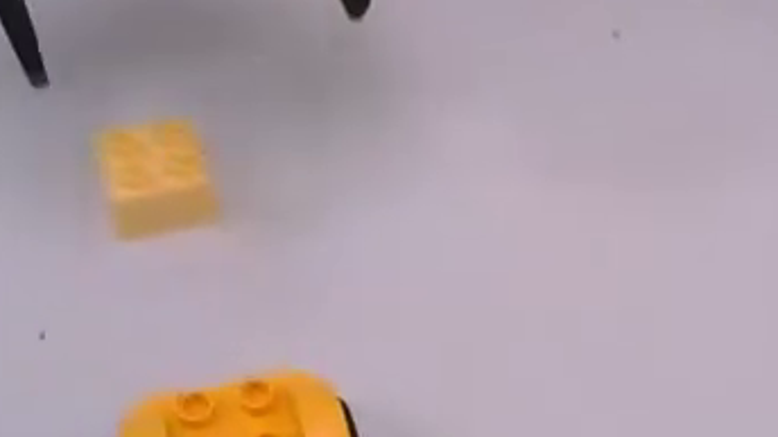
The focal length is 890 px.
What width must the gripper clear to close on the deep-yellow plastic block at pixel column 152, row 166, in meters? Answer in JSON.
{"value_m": 0.032}
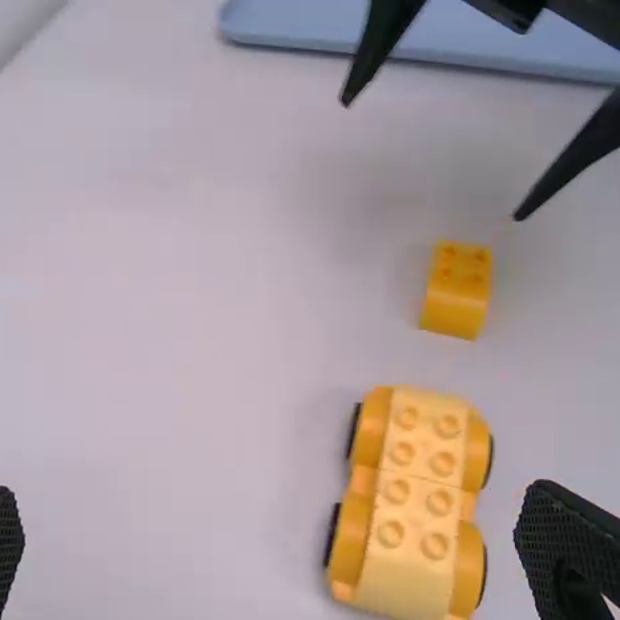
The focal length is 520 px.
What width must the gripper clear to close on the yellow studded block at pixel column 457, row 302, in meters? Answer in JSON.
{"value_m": 0.032}
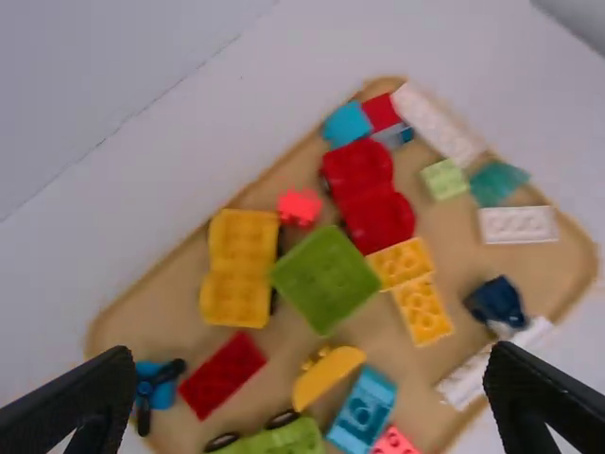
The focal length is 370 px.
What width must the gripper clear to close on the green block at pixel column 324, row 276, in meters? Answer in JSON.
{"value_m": 0.063}
